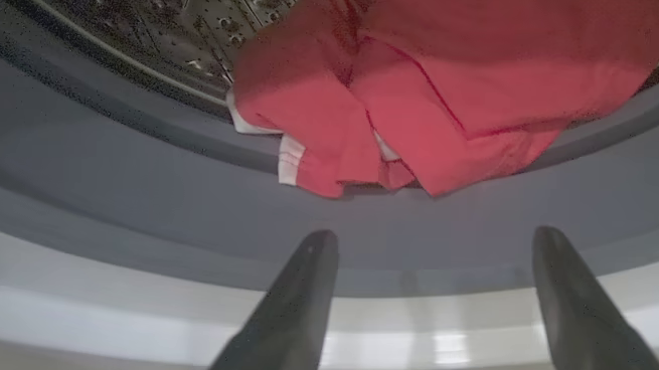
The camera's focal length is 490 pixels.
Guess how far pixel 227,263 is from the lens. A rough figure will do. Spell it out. two hundred forty millimetres
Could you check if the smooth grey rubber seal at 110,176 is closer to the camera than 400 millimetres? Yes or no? yes
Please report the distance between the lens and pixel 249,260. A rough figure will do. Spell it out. two hundred forty millimetres
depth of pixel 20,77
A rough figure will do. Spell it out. two hundred fifty-three millimetres
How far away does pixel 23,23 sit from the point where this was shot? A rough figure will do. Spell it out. two hundred sixty-three millimetres
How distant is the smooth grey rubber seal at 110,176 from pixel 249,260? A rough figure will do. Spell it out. seventy-two millimetres
